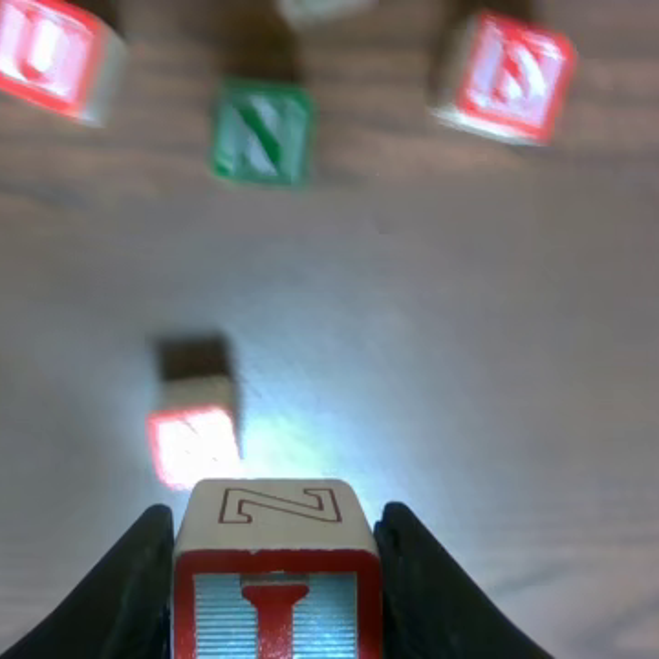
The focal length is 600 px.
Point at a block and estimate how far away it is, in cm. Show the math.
Position in the image: (275, 577)
Endpoints: (174, 569), (379, 569)
Size in the image = 379 - 174 = 205 px
True size ≈ 2.5 cm
Distance from the camera = focal length × true size / size in the image = 600 × 2.5 / 205 = 7.3 cm
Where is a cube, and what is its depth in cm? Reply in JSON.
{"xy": [511, 63], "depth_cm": 18.0}
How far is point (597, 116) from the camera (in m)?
0.214
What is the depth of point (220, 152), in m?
0.186
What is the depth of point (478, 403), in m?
0.244
